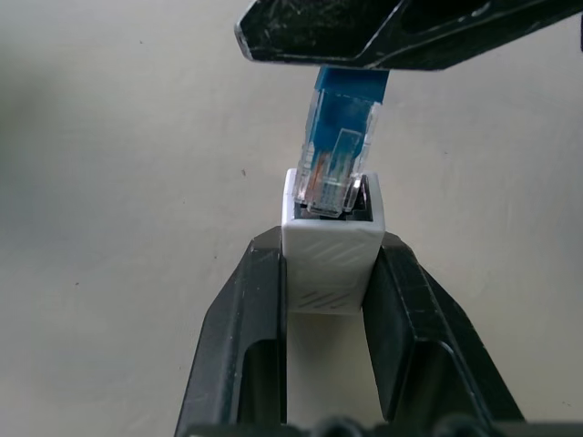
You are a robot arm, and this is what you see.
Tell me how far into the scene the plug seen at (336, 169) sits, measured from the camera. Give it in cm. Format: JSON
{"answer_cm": 7.2}

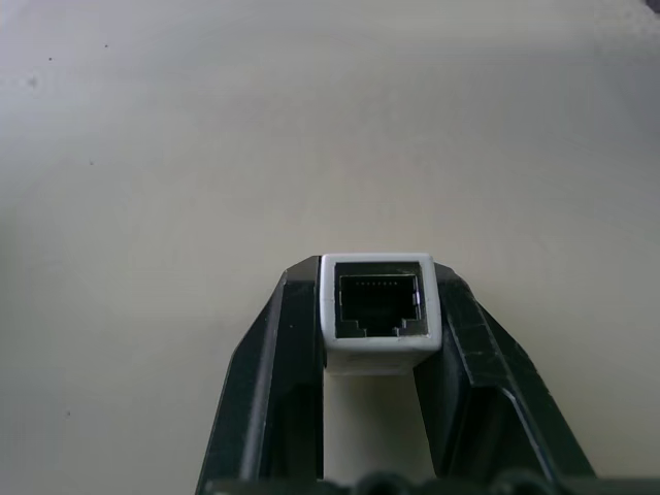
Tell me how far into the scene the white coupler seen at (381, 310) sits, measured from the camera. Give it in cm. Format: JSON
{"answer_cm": 8.0}

